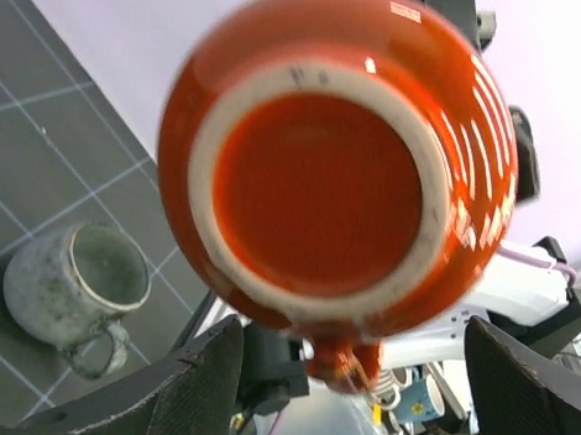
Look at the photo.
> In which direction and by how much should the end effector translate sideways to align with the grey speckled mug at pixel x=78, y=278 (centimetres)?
I'd say 21 cm to the left.
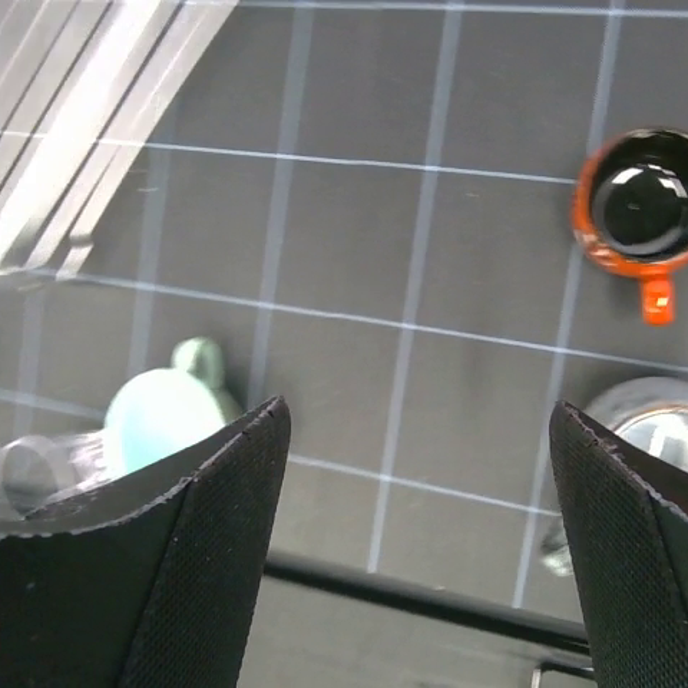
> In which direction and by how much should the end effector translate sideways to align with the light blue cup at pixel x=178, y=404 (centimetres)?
I'd say 18 cm to the left.
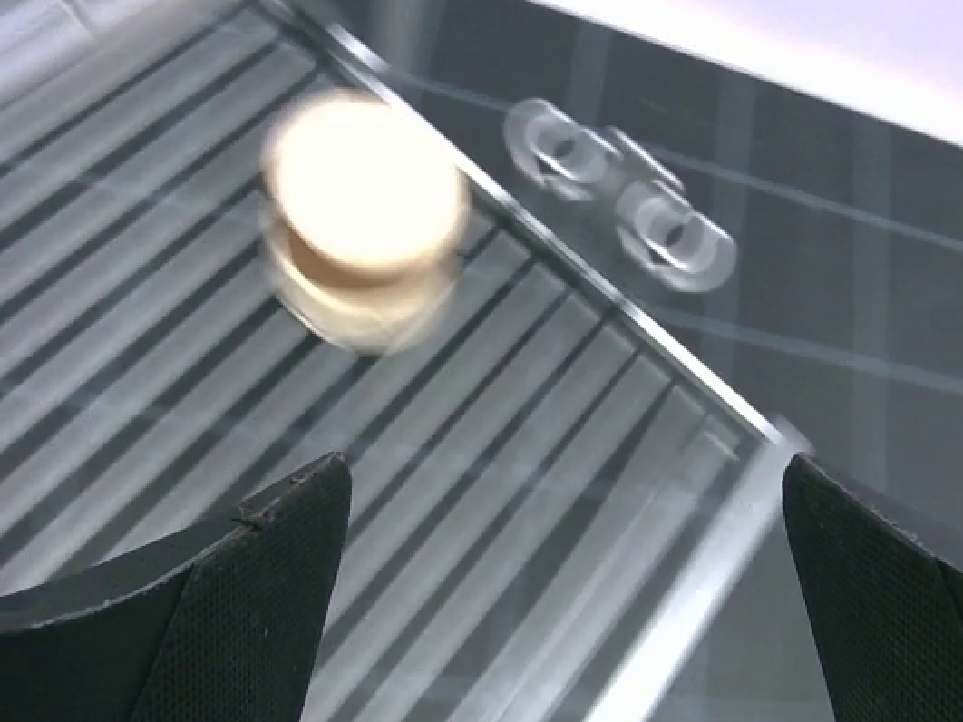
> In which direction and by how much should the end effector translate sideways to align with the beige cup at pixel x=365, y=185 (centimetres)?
I'd say 7 cm to the left.
